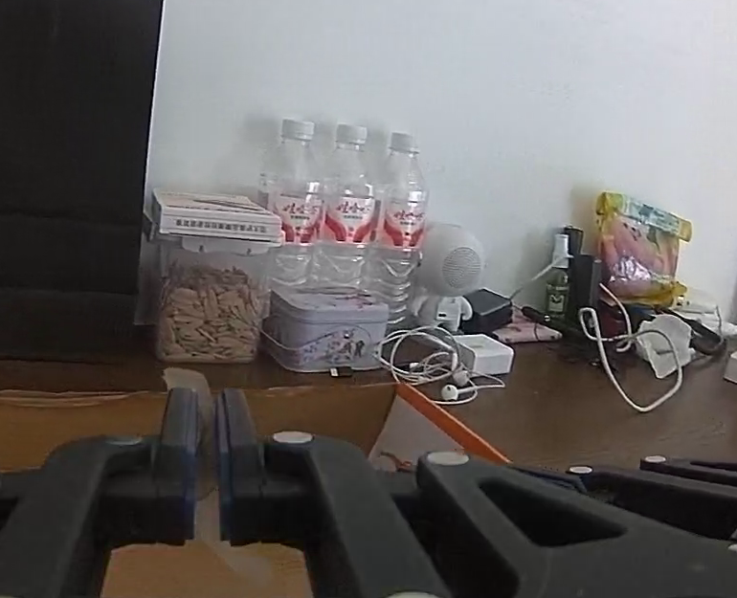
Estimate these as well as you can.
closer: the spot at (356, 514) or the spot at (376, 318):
The spot at (356, 514)
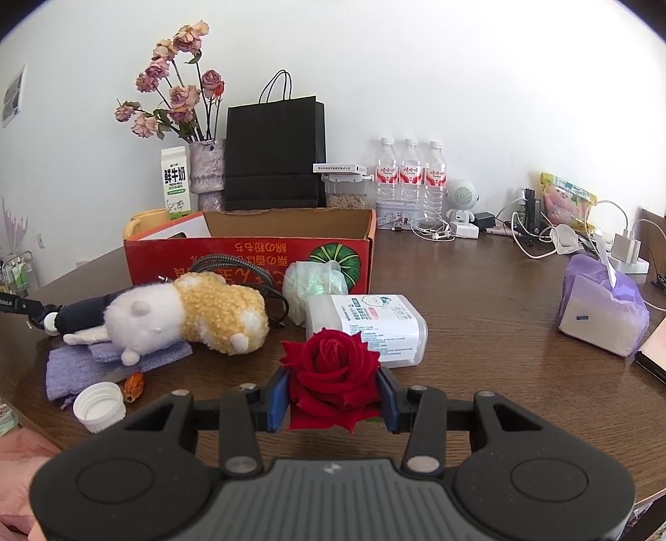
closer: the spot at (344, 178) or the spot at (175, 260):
The spot at (175, 260)
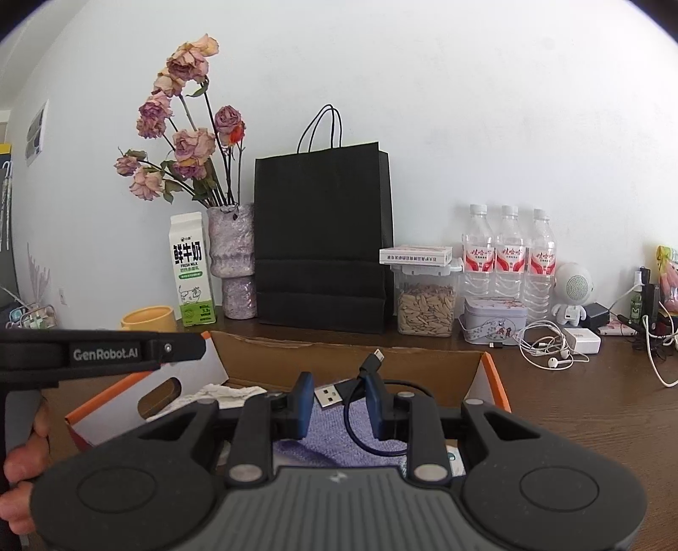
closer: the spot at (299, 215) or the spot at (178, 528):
The spot at (178, 528)
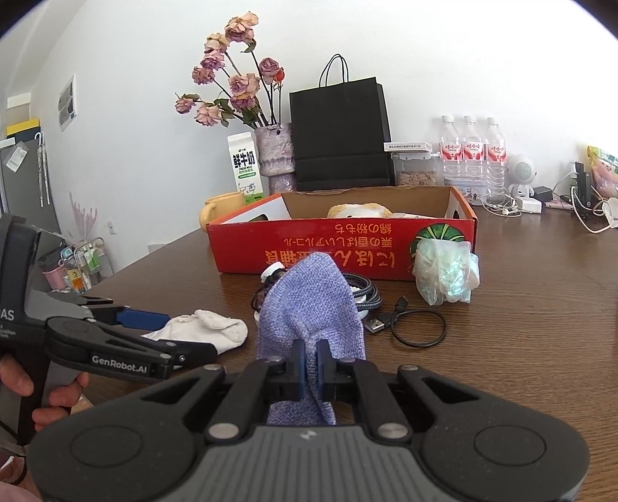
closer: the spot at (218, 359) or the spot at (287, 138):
The spot at (218, 359)
